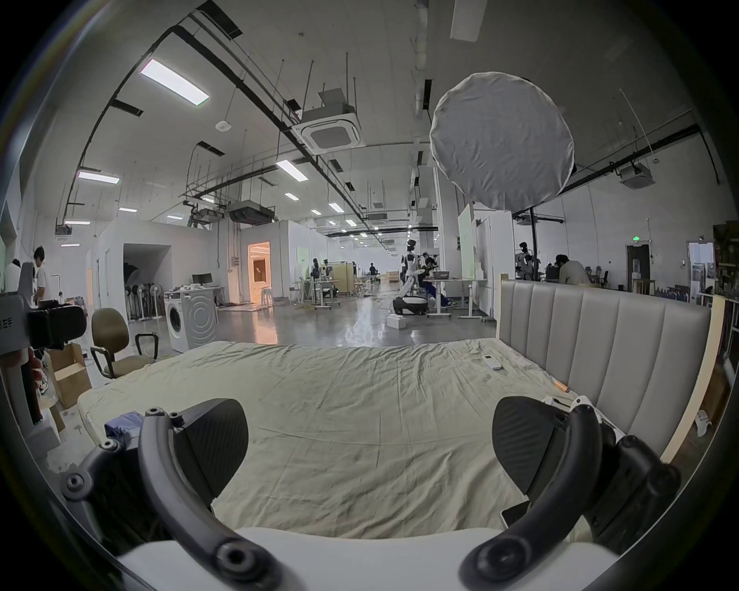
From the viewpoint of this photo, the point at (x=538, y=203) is 0.938 m away.
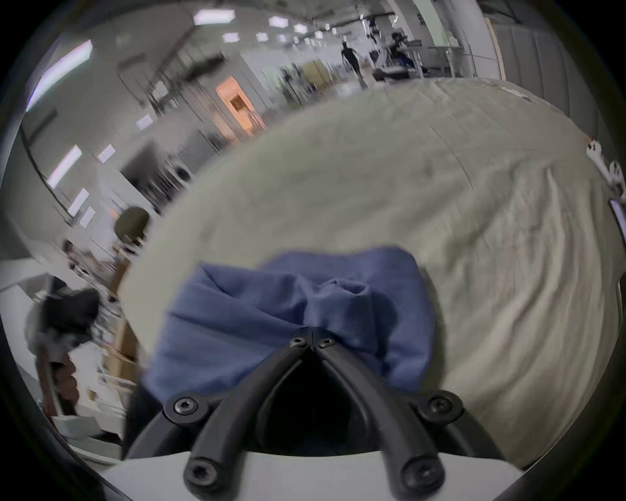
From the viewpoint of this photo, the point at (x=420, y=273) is 0.134 m away.
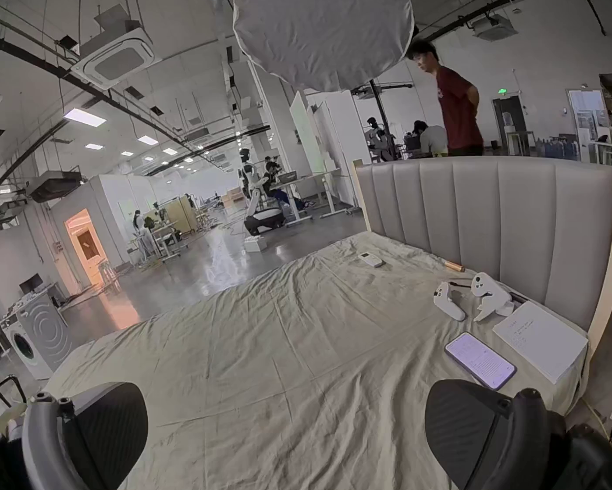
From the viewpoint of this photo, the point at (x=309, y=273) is 1.071 m away.
